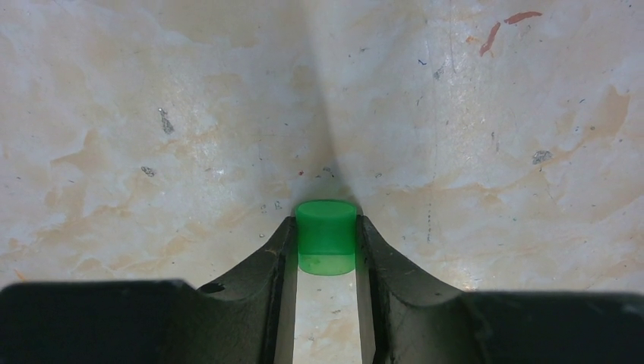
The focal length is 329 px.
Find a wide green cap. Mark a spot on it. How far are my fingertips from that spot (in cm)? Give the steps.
Where the fingertips would meet: at (326, 224), depth ≈ 14.9 cm
Wide green cap: at (325, 235), depth ≈ 13.6 cm
Forward = object depth - fingertip depth = 13.6 - 14.9 = -1.3 cm
Right of the fingertips ≈ -0.1 cm
Down from the fingertips ≈ 0.3 cm
Total distance = √(forward² + right² + down²) = √((-1.3)² + (-0.1)² + 0.3²) = 1.3 cm
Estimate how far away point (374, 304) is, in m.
0.08
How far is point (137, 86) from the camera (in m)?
0.13
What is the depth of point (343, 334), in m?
0.19
